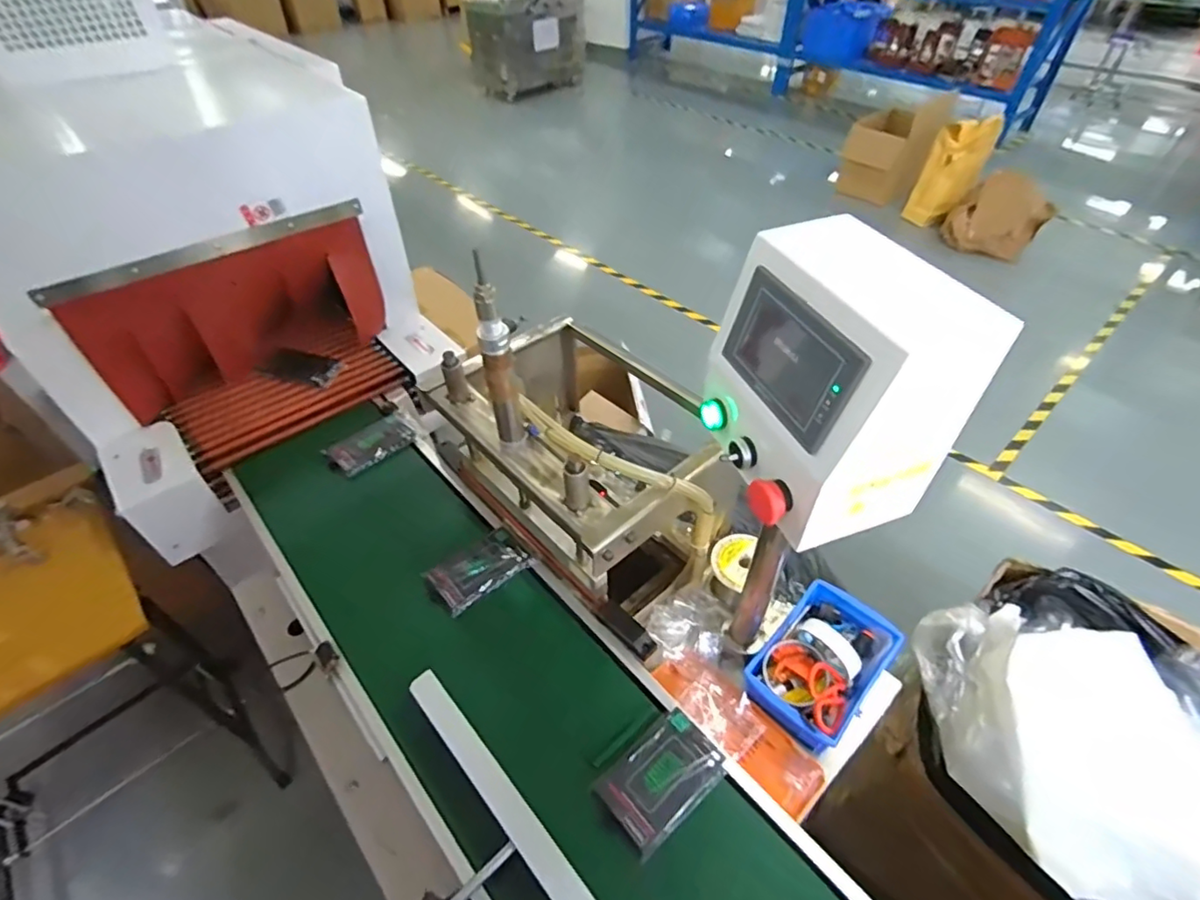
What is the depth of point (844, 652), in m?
0.762
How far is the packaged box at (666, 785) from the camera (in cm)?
64.8
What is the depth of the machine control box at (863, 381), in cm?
47.6
